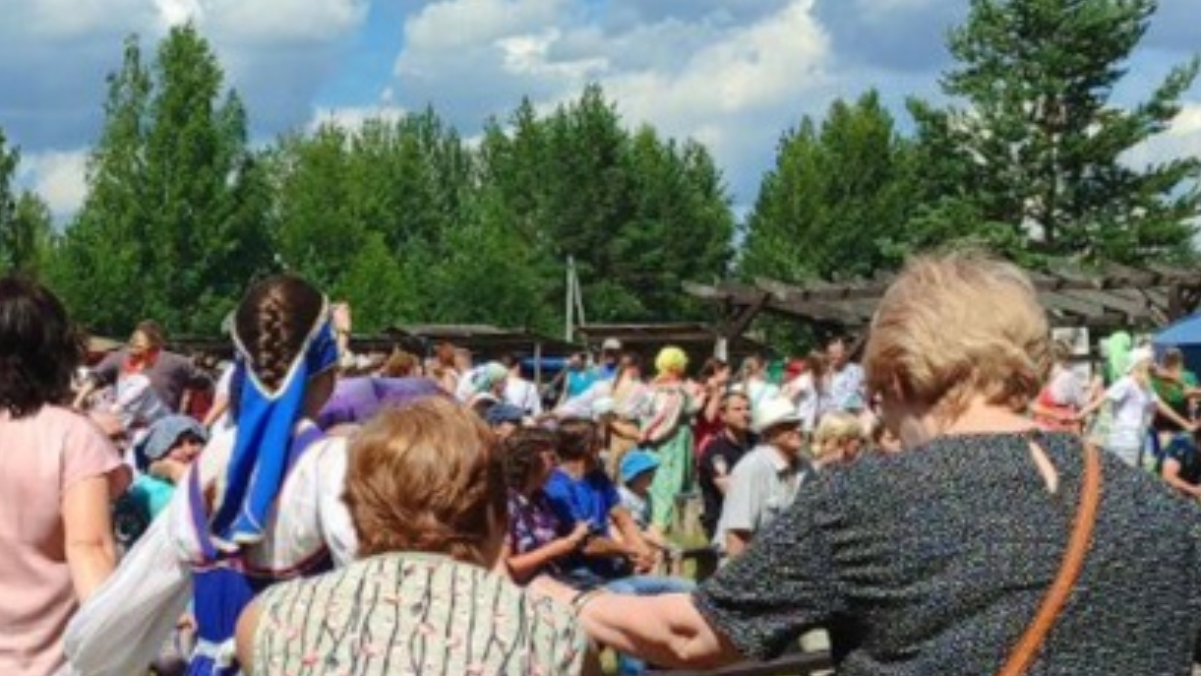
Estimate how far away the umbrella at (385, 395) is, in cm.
516.0
